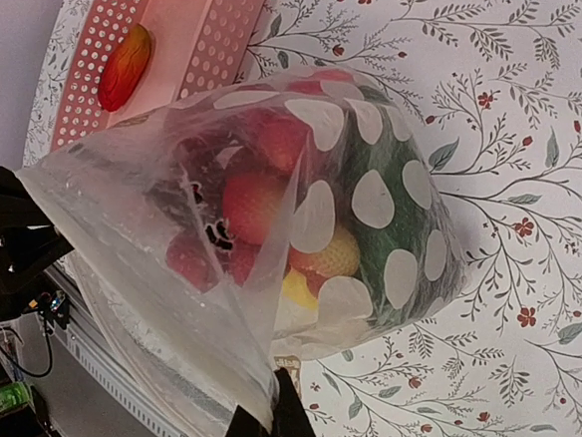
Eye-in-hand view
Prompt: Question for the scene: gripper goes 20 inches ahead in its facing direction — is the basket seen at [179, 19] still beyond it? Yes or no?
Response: no

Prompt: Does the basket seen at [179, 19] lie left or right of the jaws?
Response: left

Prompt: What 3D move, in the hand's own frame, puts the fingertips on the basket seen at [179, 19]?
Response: left 4.1 inches, up 5.5 inches, forward 14.3 inches

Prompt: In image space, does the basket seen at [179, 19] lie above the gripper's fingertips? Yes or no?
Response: yes

